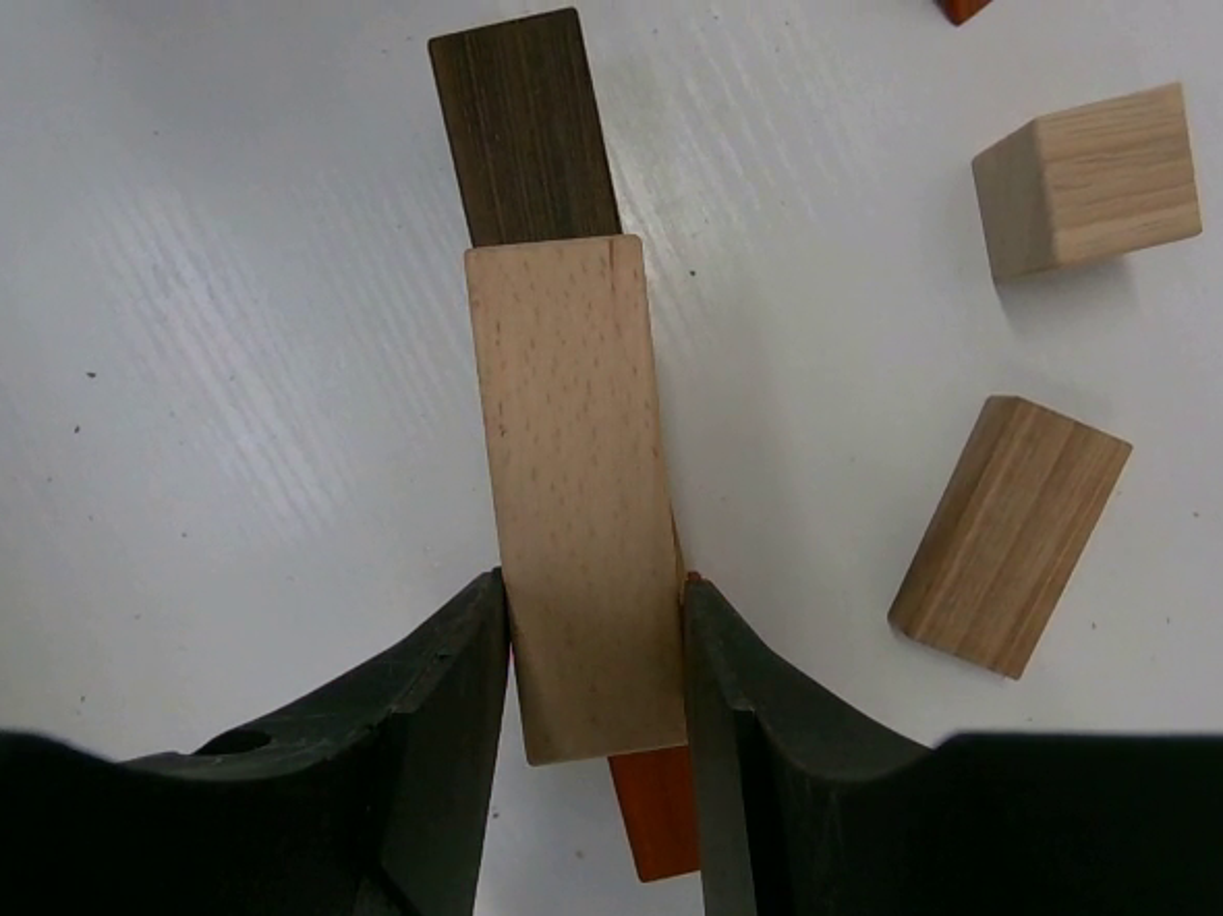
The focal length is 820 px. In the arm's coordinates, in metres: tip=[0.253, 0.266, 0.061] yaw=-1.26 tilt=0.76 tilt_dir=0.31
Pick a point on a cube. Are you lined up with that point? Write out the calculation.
Cube: pixel (1091, 185)
Where the gripper would land if it went straight down: (595, 595)
Offset right in the picture ≈ 0.095 m
Offset up in the picture ≈ 0.078 m
Picture right, in the arm's axes = (cos(yaw), sin(yaw)) = (cos(-1.26), sin(-1.26)) = (0.306, -0.952)
Picture up, in the arm's axes = (-sin(yaw), cos(yaw)) = (0.952, 0.306)
Move = offset right × picture right + offset up × picture up = 0.095 × (0.306, -0.952) + 0.078 × (0.952, 0.306) = (0.103, -0.067) m
Goal = tip + move = (0.253, 0.266) + (0.103, -0.067) = (0.356, 0.199) m
Distance to move = √(0.103² + (-0.067)²) = 0.123 m
Lined up (within 0.02 m)? 0.123 ≥ 0.02, so no
